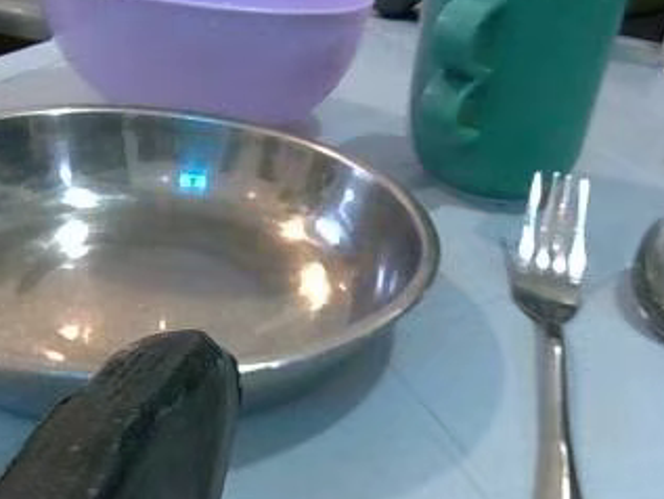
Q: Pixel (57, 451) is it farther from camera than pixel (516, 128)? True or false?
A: False
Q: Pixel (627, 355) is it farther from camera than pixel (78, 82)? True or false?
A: False
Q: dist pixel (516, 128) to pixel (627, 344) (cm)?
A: 10.3
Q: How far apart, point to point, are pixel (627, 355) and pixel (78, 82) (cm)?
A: 28.8
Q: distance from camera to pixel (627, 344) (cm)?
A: 25.5
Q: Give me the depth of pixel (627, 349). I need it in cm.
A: 25.3
